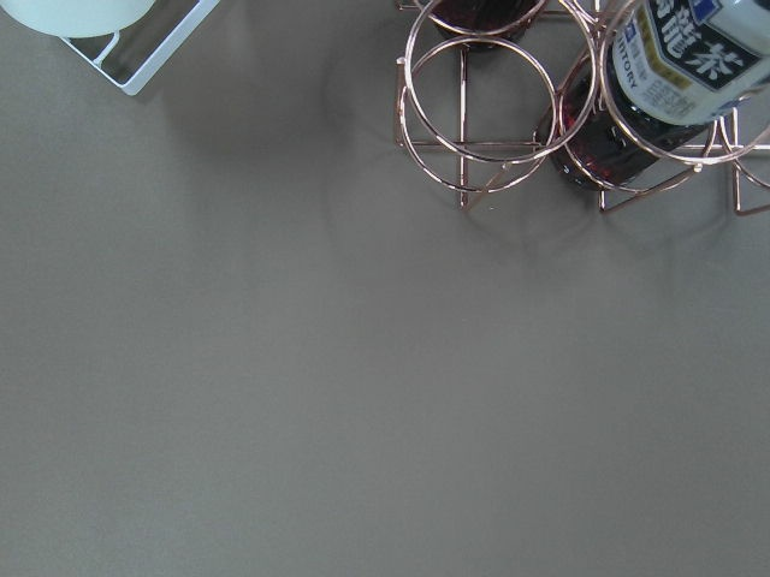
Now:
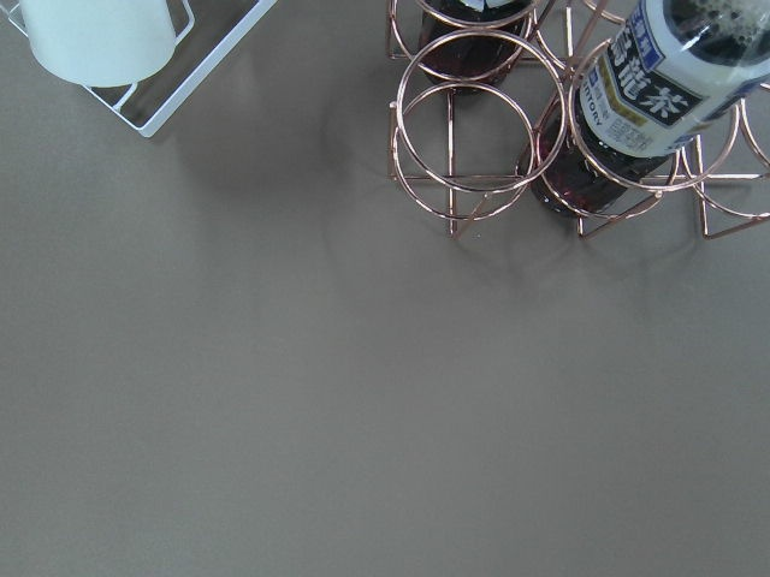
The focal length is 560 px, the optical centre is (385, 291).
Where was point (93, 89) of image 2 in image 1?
[71, 41]
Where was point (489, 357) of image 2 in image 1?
[498, 340]
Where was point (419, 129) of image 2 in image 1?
[428, 89]
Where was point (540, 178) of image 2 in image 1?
[563, 147]
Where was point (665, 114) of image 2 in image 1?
[714, 76]
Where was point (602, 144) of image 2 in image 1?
[635, 110]
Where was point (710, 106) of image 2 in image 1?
[766, 67]
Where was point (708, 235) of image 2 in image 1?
[740, 211]
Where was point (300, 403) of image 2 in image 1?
[296, 385]
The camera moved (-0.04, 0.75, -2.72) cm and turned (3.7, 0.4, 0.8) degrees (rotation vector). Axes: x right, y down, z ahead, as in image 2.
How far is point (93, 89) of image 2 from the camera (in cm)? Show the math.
Match in image 1: (71, 41)
Lens distortion: small
Without the rotation = (71, 41) rotated by (-3.7, -0.4, -0.8) degrees = (71, 87)
Disparity in x = 71 − 93 = -22 px
Pixels from centre = 71 − 385 = -314 px
Depth = (focal length × move right − pixels from centre × move ahead) ÷ disparity = (560 × (-0.04) − (-314) × (-2.72)) ÷ (-22) = (-22.4 − 854.08) ÷ (-22) = -876.48 ÷ (-22) = 39.8 cm
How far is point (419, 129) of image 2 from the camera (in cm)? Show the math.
Match in image 1: (428, 89)
Lens distortion: small
Without the rotation = (428, 89) rotated by (-3.7, -0.4, -0.8) degrees = (421, 129)
Disparity in x = 421 − 419 = 2 px, too small to triangulate
Depth ≈ 39.8 cm
